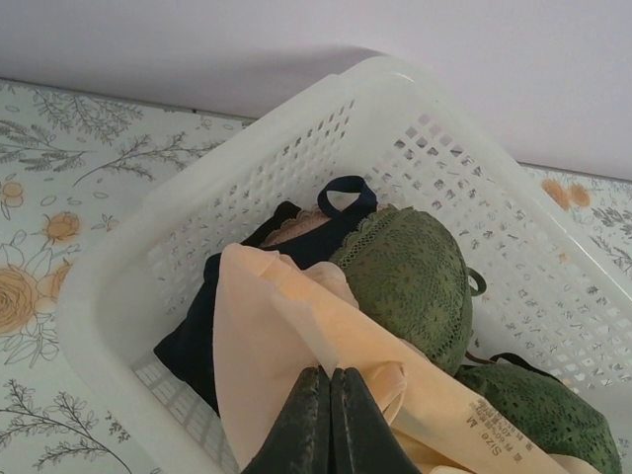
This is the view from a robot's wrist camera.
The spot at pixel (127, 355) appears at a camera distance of 182 mm.
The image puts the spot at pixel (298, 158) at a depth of 266 mm.
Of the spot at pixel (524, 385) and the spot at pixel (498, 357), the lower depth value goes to the spot at pixel (524, 385).
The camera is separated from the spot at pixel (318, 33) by 281 mm.
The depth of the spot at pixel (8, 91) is 292 mm.
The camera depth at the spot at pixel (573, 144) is 433 mm.
